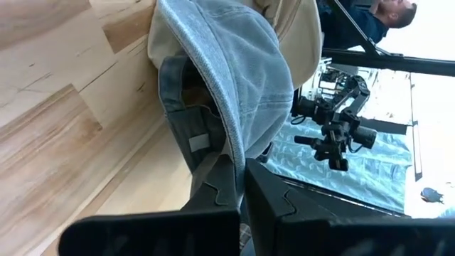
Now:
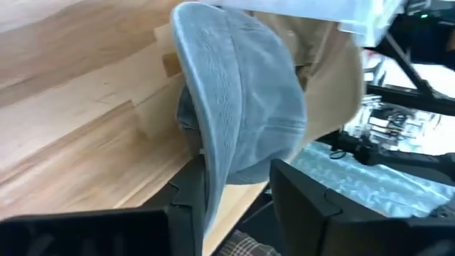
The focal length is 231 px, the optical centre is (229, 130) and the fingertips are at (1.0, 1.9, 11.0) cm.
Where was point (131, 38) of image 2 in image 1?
[54, 2]
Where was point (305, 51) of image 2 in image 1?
[261, 13]
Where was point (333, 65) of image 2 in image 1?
[291, 25]
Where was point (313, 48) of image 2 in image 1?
[270, 7]
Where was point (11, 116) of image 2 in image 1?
out of view
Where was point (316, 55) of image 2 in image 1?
[275, 16]
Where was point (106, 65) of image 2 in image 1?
[23, 42]
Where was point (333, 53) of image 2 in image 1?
[289, 12]
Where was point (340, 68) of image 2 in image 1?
[297, 27]
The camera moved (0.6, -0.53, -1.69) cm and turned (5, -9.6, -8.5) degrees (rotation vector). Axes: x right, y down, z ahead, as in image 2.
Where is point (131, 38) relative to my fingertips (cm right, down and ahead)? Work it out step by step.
Same point in image 1: (54, 2)
Lens distortion: small
Corrected for the turn = (54, 2) rotated by (-5, 9.6, 8.5) degrees = (130, 19)
Shift in y = 19 - 38 = -19 px
Pixels from centre = 19 - 130 = -111 px
Depth = (focal length × move down - pixels from centre × move ahead) / shift = (231 × (-0.53) - (-111) × (-1.69)) / (-19) = (-122.43 - 187.59) / (-19) = -310.02 / (-19) = 16.3 cm
Right of the camera = (x - centre x) × depth / focal length = (131 - 229) × 16.3 / 231 = -6.9 cm
Down from the camera = (y - centre y) × depth / focal length = (38 - 130) × 16.3 / 231 = -6.5 cm
Offset = (right, down, depth) - fingertips = (-6.9, -6.5, 16.3) - (1.0, 1.9, 11.0) = (-7.9, -8.4, 5.3) cm
Between the fingers? no
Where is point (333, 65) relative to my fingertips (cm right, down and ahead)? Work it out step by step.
Same point in image 1: (291, 25)
Lens distortion: small
Corrected for the turn = (291, 25) rotated by (-5, 9.6, 8.5) degrees = (346, 56)
Shift in x = 346 - 333 = 13 px
Pixels from centre = 346 - 229 = 117 px
Depth = (focal length × move right - pixels from centre × move ahead) / shift = (231 × 0.6 - 117 × (-1.69)) / 13 = (138.6 - (-197.73)) / 13 = 336.33 / 13 = 25.9 cm
Right of the camera ≈ 11.8 cm
Down from the camera ≈ -7.4 cm
Offset = (right, down, depth) - fingertips = (11.8, -7.4, 25.9) - (1.0, 1.9, 11.0) = (10.8, -9.3, 14.9) cm
Between the fingers? no
